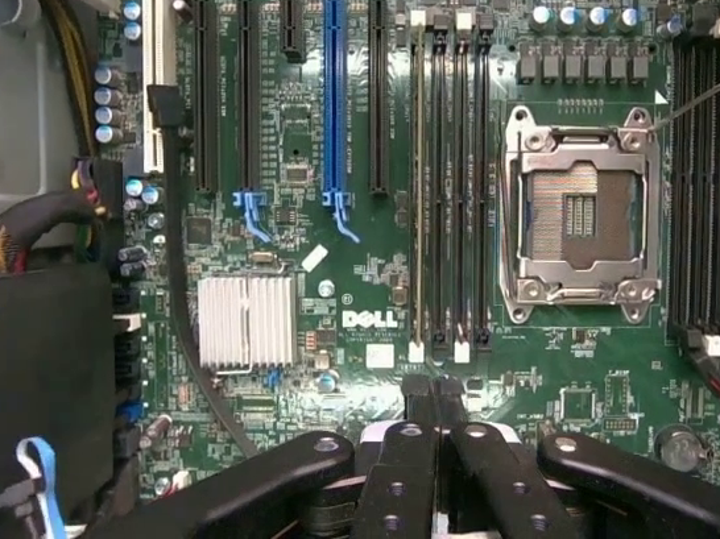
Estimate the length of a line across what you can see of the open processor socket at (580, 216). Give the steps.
True span ≈ 8.3 cm
Endpoints: (580, 127), (580, 303)
Span in pixels = 303 - 127 = 176 px
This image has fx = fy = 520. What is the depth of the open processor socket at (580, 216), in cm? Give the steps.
Depth = focal length × true span / span in pixels = 520 × 8.3 / 176 = 24.5 cm
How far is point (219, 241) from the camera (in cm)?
25.1
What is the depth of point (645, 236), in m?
0.245
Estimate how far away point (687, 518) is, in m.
0.081
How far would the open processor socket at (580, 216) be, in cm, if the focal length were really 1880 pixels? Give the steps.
Depth = focal length × true span / span in pixels = 1880 × 8.3 / 176 = 88.7 cm
